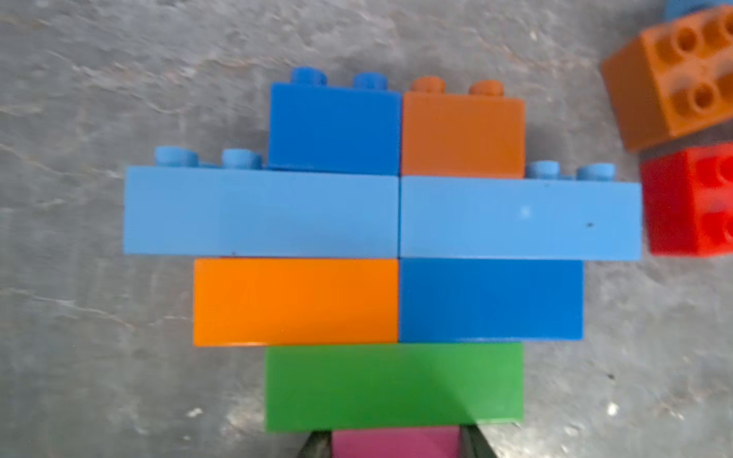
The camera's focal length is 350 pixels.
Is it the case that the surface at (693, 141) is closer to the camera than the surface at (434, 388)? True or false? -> false
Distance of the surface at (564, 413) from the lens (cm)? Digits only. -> 11.4
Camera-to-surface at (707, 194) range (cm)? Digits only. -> 9.8
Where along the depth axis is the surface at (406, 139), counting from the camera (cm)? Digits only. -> 8.5
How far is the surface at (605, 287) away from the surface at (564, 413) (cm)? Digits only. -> 4.3
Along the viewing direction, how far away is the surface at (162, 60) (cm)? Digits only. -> 11.7
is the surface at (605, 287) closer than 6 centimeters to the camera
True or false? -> false
